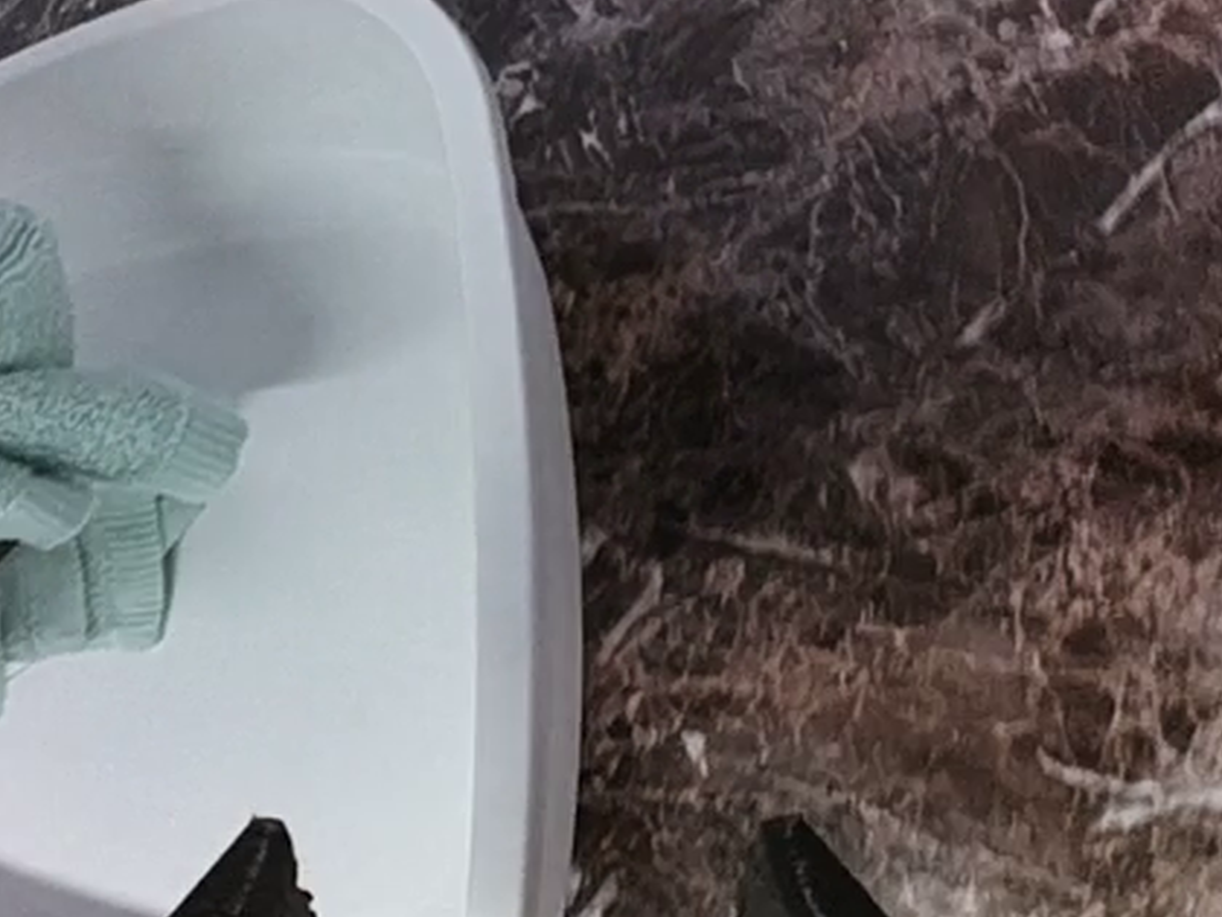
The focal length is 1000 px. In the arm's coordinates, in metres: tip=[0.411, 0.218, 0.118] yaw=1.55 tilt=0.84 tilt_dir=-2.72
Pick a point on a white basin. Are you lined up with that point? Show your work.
White basin: pixel (388, 315)
Where the gripper would land if it went straight down: (755, 760)
Gap right in the picture ≈ -0.085 m
Gap up in the picture ≈ 0.105 m
Picture right, in the arm's axes = (cos(yaw), sin(yaw)) = (cos(1.55), sin(1.55)) = (0.021, 1.000)
Picture up, in the arm's axes = (-sin(yaw), cos(yaw)) = (-1.000, 0.021)
Move = gap right · picture right + gap up · picture up = -0.085 · (0.021, 1.000) + 0.105 · (-1.000, 0.021) = (-0.107, -0.083) m
Target = tip + move = (0.411, 0.218) + (-0.107, -0.083) = (0.304, 0.135) m
Length of the move = √((-0.107)² + (-0.083)²) = 0.135 m
Lined up (within 0.02 m)? 0.135 ≥ 0.02, so no
